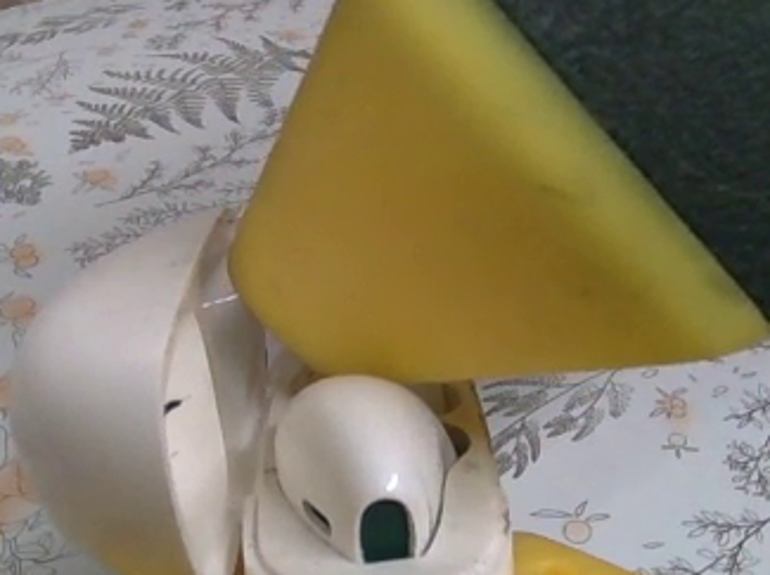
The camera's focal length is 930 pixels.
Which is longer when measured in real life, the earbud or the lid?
lid
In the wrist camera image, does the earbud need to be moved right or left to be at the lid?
left
